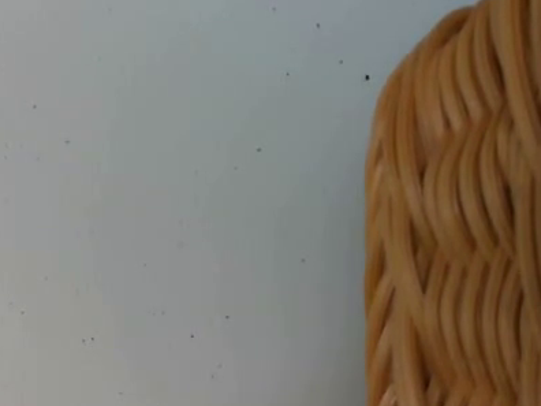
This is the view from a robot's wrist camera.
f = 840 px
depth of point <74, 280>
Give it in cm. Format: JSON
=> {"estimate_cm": 22.5}
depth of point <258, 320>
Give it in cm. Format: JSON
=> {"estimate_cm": 25.3}
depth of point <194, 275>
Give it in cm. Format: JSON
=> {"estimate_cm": 24.5}
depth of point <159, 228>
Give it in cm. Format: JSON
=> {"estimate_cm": 24.3}
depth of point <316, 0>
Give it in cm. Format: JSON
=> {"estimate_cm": 29.9}
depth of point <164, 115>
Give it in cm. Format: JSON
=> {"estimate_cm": 25.2}
